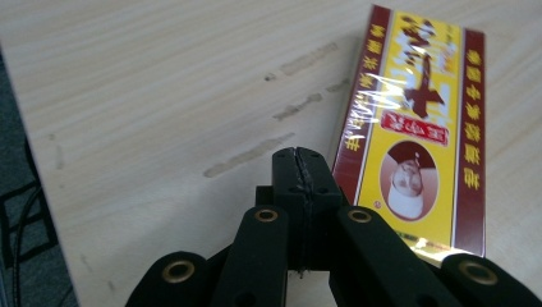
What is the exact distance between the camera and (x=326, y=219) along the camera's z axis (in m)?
0.078

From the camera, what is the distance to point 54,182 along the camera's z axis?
0.125m

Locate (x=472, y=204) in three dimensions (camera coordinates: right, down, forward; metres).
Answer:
(0.084, 0.021, 0.113)

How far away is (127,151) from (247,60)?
0.262 ft

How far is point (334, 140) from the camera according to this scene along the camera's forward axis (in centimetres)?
13.7

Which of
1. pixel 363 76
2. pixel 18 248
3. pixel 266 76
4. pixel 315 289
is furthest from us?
pixel 18 248

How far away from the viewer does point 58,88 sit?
0.146m

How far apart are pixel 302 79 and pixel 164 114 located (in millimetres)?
76

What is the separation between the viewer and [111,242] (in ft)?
0.378

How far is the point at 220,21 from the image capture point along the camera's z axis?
0.555 feet

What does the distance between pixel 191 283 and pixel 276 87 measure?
116 millimetres

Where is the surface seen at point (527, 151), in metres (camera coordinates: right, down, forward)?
(0.131, -0.001, 0.139)

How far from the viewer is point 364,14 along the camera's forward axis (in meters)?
0.175

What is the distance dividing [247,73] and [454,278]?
130mm

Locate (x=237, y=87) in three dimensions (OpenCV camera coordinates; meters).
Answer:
(-0.017, -0.035, 0.149)

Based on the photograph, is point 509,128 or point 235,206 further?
point 509,128

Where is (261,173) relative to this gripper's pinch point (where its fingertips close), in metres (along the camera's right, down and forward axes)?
(-0.015, 0.003, 0.017)

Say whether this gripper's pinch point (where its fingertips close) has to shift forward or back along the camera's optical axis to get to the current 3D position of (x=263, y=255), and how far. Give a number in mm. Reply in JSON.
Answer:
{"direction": "back", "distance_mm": 55}

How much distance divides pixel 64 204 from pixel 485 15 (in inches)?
10.32

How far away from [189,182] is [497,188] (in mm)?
145

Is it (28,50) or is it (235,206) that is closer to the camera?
(235,206)

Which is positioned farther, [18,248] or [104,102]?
[18,248]

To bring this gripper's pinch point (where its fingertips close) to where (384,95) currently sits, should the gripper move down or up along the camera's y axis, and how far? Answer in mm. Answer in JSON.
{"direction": "up", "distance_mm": 33}

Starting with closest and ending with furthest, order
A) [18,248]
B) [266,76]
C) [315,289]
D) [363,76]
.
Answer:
[315,289]
[363,76]
[266,76]
[18,248]

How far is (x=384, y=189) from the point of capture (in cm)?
11.4

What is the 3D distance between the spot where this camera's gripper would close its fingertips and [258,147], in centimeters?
2.9

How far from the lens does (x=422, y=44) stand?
0.139 meters
